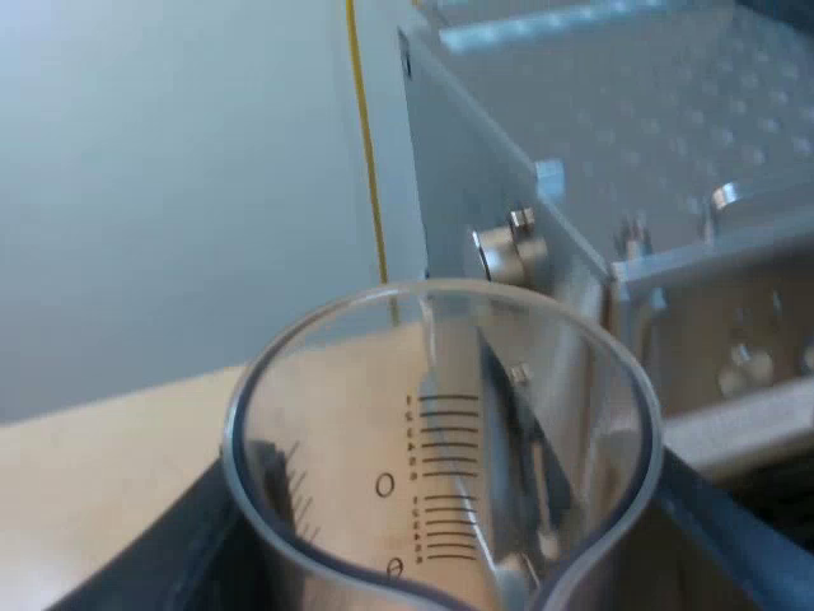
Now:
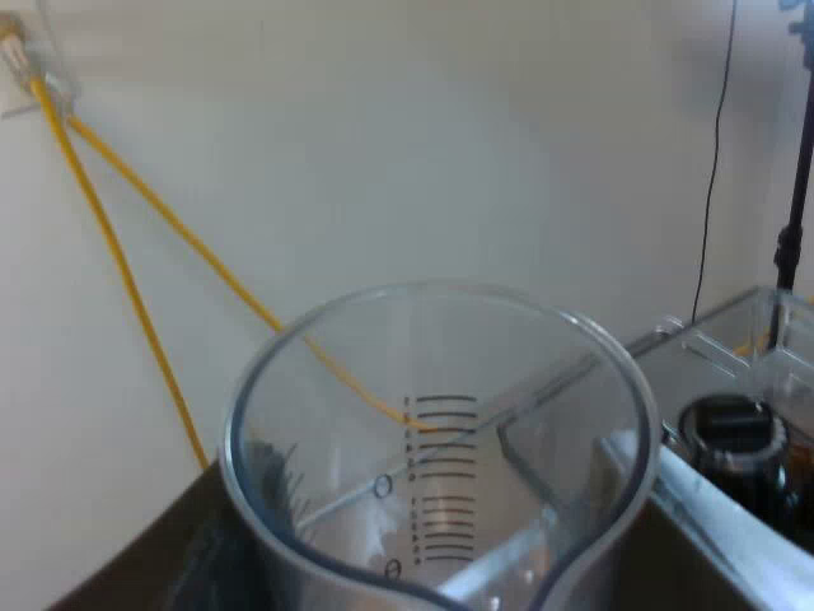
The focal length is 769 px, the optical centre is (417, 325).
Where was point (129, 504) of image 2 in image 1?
[312, 218]
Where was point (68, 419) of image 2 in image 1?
[280, 124]
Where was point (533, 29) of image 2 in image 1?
out of view
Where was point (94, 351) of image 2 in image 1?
[311, 67]
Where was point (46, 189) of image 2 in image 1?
out of view
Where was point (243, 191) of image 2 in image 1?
out of view
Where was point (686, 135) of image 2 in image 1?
out of view
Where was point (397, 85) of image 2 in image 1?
out of view
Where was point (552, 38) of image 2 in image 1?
out of view
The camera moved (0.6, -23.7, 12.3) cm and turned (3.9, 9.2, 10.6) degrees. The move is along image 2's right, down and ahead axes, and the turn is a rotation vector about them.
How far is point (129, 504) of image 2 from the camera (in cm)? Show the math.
Match in image 1: (312, 218)
Lens distortion: small
Corrected for the turn = (312, 218) rotated by (-3.9, -9.2, -10.6) degrees = (170, 301)
Shift in y = 301 − 504 = -203 px
Pixels from centre = 301 − 325 = -24 px
Depth = (focal length × move down − pixels from centre × move ahead) ÷ shift = (769 × (-23.7) − (-24) × 12.3) ÷ (-203) = (-18225.3 − (-295.2)) ÷ (-203) = -17930.1 ÷ (-203) = 88.3 cm
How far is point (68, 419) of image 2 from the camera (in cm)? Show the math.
Match in image 1: (280, 124)
Lens distortion: small
Corrected for the turn = (280, 124) rotated by (-3.9, -9.2, -10.6) degrees = (120, 212)
Shift in y = 212 − 419 = -207 px
Pixels from centre = 212 − 325 = -113 px
Depth = (focal length × move down − pixels from centre × move ahead) ÷ shift = (769 × (-23.7) − (-113) × 12.3) ÷ (-207) = (-18225.3 − (-1389.9)) ÷ (-207) = -16835.4 ÷ (-207) = 81.3 cm
